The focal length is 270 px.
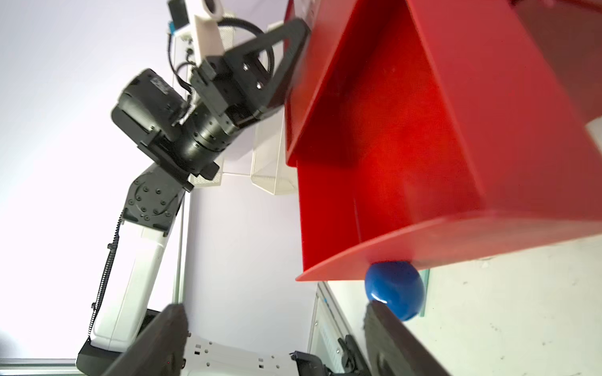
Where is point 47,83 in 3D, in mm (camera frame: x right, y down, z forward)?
(-570, -217, 524)

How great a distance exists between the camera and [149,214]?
0.303 metres

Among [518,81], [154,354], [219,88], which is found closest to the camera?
[154,354]

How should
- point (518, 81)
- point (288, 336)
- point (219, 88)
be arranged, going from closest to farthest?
1. point (518, 81)
2. point (219, 88)
3. point (288, 336)

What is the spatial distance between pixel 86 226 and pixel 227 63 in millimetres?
632

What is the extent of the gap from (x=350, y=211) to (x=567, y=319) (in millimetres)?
185

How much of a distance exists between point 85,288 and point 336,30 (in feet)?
2.757

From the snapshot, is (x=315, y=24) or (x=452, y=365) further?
(x=452, y=365)

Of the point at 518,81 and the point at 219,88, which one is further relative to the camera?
the point at 219,88

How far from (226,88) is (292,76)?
0.208ft

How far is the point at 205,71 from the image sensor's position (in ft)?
0.739

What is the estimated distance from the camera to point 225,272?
0.749 metres

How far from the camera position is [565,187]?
91mm

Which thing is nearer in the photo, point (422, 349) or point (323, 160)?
point (422, 349)

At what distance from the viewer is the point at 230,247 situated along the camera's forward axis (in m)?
0.734

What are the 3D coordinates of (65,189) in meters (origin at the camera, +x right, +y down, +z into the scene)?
(-0.569, 0.004, 0.588)

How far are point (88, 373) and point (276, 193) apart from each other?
374 mm

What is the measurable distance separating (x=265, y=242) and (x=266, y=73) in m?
0.559

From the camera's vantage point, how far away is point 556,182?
3.57 inches

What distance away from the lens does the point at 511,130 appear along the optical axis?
0.094m

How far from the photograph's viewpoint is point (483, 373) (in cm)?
32.0

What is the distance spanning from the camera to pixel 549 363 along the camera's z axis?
26.4 cm

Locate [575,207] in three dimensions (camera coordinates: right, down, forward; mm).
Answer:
(79, 5, 89)
